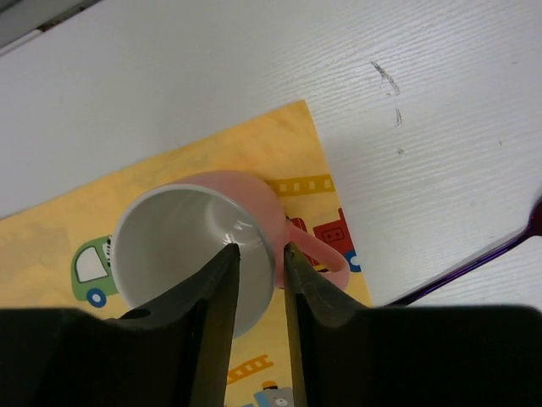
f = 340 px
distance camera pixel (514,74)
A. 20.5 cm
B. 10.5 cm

A

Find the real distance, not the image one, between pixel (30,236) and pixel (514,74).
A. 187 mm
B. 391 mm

B

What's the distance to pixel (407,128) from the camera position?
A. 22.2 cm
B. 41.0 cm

A

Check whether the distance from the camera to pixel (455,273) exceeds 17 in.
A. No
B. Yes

A

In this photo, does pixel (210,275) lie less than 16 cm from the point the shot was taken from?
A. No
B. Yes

B

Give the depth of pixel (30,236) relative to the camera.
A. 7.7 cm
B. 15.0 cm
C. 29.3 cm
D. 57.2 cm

C

